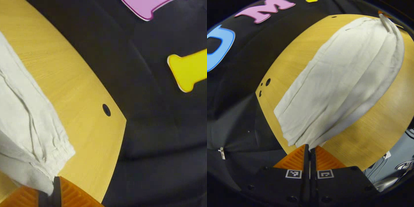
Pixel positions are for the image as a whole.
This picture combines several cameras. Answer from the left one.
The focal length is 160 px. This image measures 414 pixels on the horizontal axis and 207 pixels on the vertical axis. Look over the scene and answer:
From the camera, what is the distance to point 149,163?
761 millimetres

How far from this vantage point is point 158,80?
642mm

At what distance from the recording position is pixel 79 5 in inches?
20.27

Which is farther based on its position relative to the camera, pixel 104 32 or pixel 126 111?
pixel 126 111

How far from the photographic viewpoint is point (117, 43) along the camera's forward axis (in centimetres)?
59.3

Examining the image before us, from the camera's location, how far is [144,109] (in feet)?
2.474

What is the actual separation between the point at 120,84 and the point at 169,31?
34.8cm

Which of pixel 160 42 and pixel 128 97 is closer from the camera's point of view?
pixel 160 42

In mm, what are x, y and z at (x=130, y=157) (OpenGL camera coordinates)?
(170, -324, -824)

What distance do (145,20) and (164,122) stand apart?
1.716 ft

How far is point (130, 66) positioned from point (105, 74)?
12.2 cm

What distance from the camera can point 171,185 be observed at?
2.122 ft

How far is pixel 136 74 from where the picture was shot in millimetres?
657

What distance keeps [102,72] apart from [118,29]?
0.753 feet

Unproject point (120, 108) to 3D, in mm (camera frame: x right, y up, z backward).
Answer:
(86, -30, -796)

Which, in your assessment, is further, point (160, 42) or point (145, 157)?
point (145, 157)

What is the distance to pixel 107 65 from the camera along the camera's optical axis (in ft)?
2.180

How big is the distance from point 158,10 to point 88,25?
295 millimetres

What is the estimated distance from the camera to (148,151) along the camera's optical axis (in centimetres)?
79.9

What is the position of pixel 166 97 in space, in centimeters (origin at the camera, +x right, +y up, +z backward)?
(28.9, 3.1, -67.4)

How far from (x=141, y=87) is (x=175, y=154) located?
43.4 cm
